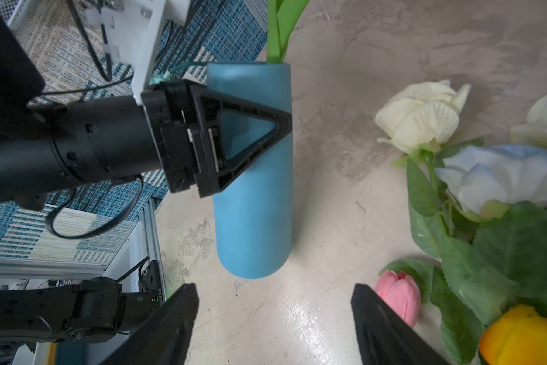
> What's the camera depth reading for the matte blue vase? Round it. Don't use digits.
Eight inches
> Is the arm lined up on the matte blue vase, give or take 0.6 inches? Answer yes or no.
No
